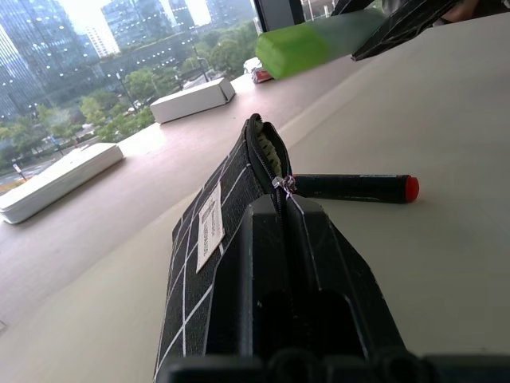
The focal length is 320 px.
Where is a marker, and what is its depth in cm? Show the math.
Location: (385, 187)
Opposite edges: (356, 175), (356, 199)
Span in the image = 199 - 175 = 24 px
True span: about 1.7 cm
Depth = focal length * true span / span in the image = 320 * 1.7 / 24 = 22.7 cm
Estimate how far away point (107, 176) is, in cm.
50.6
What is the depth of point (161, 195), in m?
0.365
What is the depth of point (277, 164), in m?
0.135
